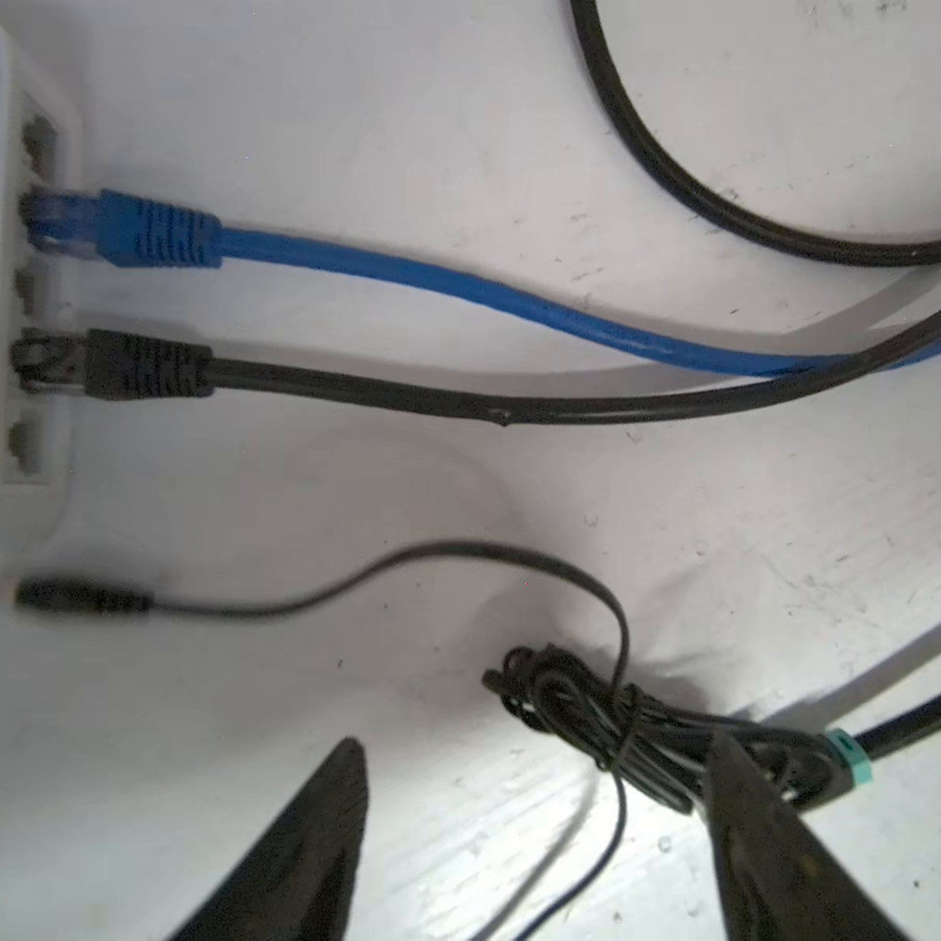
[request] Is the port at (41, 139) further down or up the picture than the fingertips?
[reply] up
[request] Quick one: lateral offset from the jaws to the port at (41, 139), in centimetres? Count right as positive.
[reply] -10.7
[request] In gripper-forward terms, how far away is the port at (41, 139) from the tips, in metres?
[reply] 0.074
